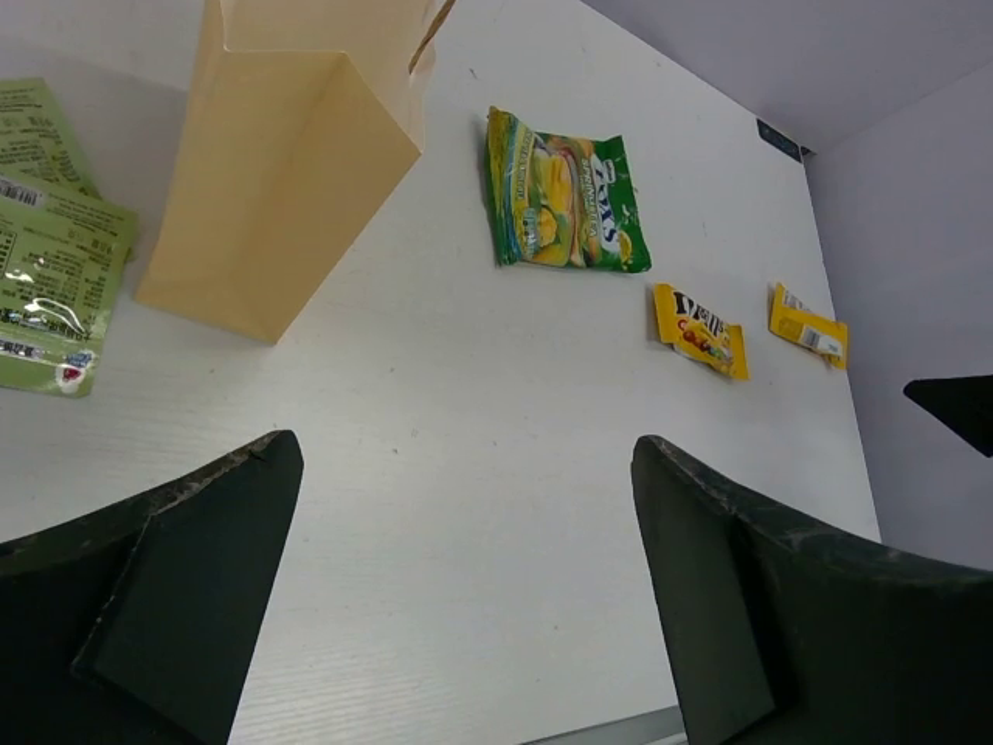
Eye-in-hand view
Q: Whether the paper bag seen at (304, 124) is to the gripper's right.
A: No.
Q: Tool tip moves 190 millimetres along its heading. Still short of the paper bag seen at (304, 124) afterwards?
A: No.
